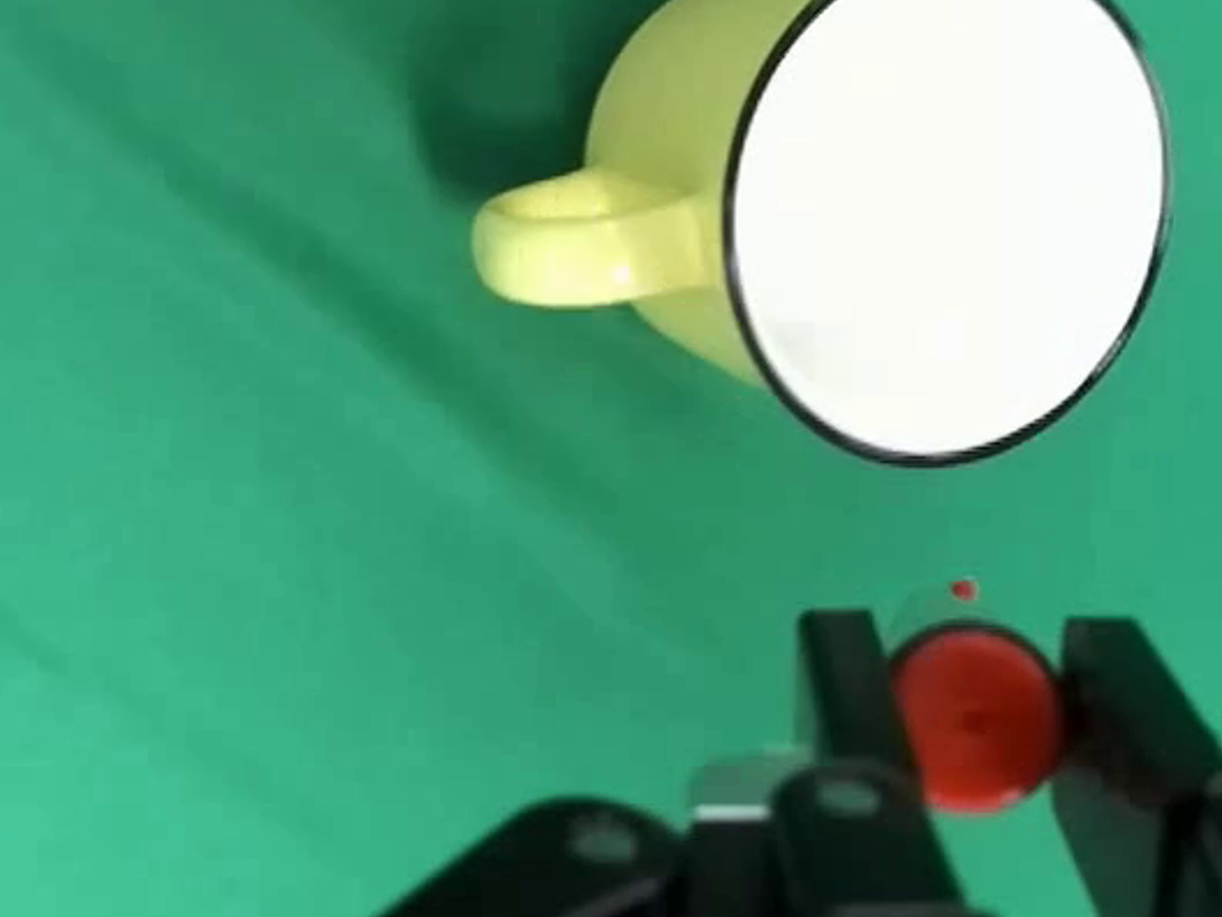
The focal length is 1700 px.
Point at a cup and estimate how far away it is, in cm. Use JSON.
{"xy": [866, 193], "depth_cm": 31.2}
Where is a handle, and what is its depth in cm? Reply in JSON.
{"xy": [589, 239], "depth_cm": 29.8}
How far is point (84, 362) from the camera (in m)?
0.34
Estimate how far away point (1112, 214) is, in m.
0.33
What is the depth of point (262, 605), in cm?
36.6
